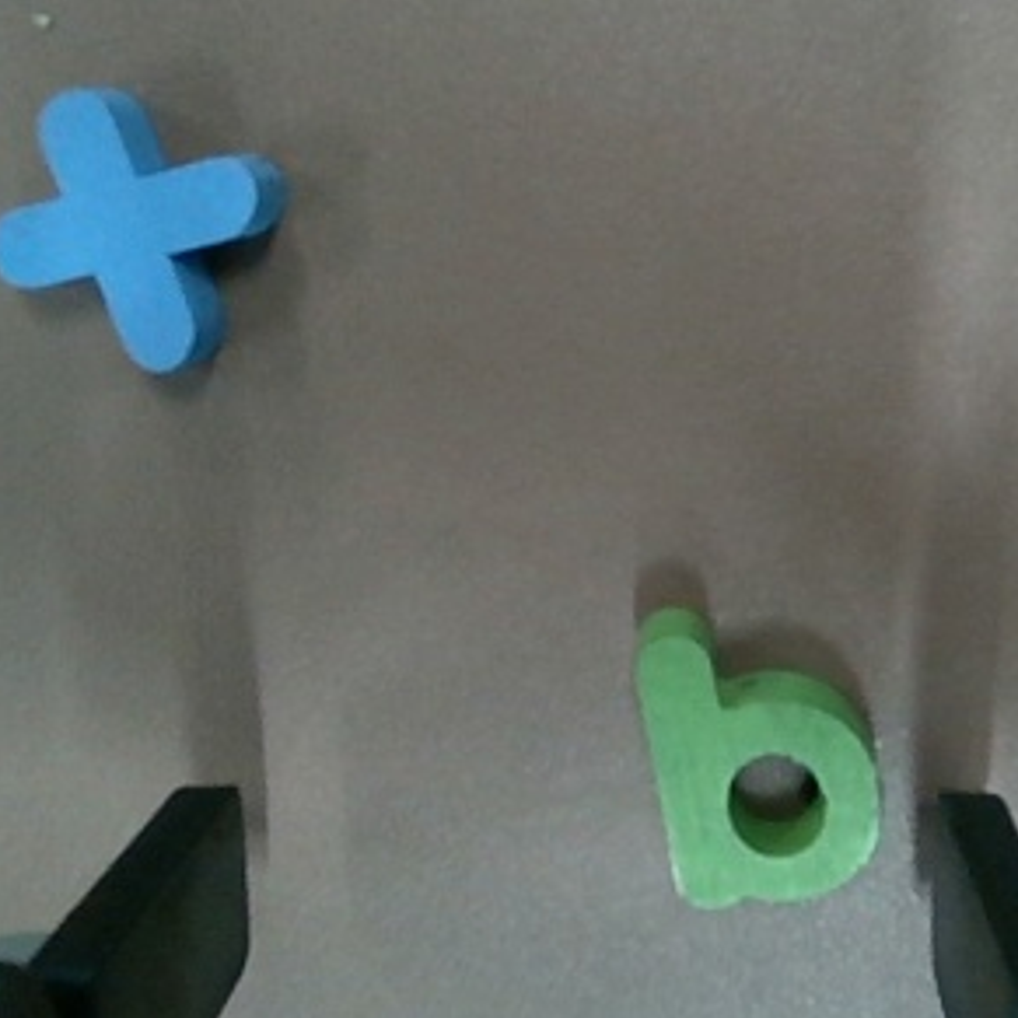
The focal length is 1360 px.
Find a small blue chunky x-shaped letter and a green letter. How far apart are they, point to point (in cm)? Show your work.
Small blue chunky x-shaped letter: at (127, 218), depth: about 13.9 cm
Green letter: at (711, 725), depth: about 14.5 cm
Offset in the image plane: about 8.1 cm
Depth offset = 14.5 - 13.9 = 0.6 cm
Distance = sqrt(offset in the image plane^2 + depth offset^2) = sqrt(8.1^2 + 0.6^2) = 8.1 cm
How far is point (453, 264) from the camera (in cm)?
14.6
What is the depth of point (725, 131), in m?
0.14
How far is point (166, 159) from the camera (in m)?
0.15
